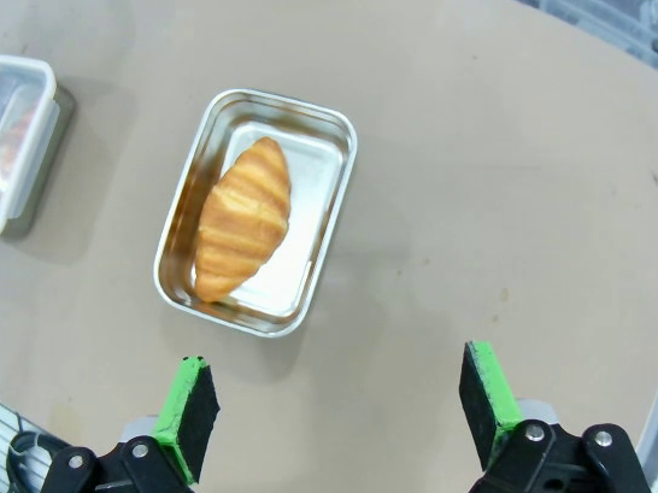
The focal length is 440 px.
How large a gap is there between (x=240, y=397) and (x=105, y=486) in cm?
30.6

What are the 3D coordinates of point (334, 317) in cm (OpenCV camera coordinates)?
(0.5, 6.2, 37.8)

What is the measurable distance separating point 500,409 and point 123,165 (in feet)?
1.31

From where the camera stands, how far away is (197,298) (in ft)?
1.20

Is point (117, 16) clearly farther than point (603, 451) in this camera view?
Yes

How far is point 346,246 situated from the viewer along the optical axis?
382 millimetres

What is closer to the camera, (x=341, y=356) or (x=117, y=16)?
(x=341, y=356)

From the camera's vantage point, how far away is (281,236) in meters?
0.36

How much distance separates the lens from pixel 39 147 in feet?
1.19

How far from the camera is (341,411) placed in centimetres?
37.2

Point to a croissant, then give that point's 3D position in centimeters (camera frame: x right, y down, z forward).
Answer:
[245,217], at (-6.5, -2.3, 33.7)

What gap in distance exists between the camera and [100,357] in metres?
0.38

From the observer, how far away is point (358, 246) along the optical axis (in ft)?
1.25

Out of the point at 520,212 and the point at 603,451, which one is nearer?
the point at 603,451

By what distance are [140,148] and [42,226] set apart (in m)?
0.14

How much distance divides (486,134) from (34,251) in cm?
47.1

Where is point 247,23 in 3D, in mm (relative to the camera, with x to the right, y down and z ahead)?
(-82, -226, 399)

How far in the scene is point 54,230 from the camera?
392 mm
